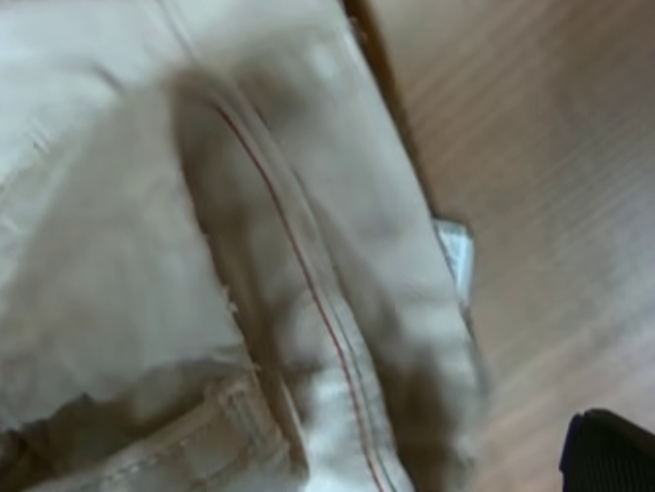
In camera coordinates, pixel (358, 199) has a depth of 17.7 cm.
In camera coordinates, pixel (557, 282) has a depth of 18.2 cm.
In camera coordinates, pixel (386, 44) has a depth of 16.3 cm.
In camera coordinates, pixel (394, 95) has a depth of 16.8 cm.
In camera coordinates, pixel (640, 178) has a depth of 16.6 cm.
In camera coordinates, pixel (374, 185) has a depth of 17.5 cm.
